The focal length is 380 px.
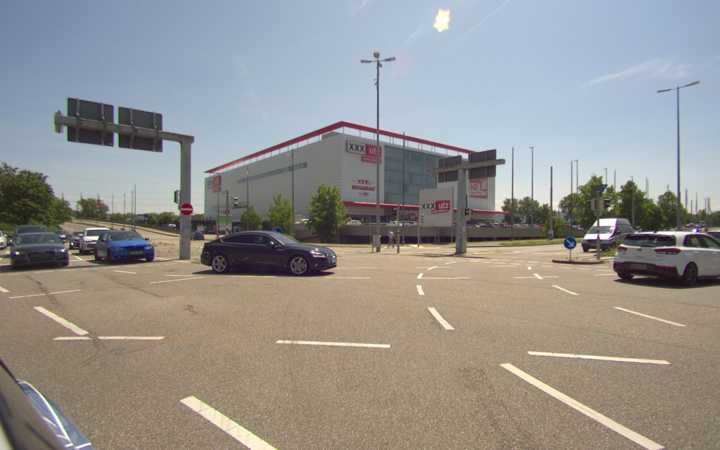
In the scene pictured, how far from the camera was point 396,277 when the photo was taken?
38.6ft

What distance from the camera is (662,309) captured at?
7.07 m

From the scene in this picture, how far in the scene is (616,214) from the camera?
6305 centimetres

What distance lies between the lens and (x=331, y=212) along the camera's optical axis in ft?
158

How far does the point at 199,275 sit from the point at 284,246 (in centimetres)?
290

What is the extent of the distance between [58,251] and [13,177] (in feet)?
286

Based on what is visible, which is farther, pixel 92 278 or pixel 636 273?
pixel 92 278

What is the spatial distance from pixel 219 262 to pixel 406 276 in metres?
6.20

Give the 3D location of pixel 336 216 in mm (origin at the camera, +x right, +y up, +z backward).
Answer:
(-3093, 1116, -49428)

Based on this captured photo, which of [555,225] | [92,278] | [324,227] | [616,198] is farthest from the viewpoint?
[616,198]

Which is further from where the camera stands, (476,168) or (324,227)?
(324,227)

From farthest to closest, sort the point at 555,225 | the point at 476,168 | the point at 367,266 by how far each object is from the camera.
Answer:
the point at 555,225, the point at 476,168, the point at 367,266

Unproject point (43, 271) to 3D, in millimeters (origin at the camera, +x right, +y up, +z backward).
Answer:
(-11856, -1682, -13987)

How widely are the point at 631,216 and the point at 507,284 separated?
79.4 meters

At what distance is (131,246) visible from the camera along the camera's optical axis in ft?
54.9

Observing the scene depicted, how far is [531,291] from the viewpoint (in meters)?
9.17

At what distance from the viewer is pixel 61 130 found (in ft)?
50.7

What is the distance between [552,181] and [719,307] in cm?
4947

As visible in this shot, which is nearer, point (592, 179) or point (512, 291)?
point (512, 291)

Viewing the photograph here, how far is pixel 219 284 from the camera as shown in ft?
33.5

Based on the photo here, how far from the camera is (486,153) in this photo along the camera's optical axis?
25.2 m

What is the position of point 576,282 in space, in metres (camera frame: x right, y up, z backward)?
(6.02, -1.56, -10.65)

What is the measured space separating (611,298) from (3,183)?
342 feet
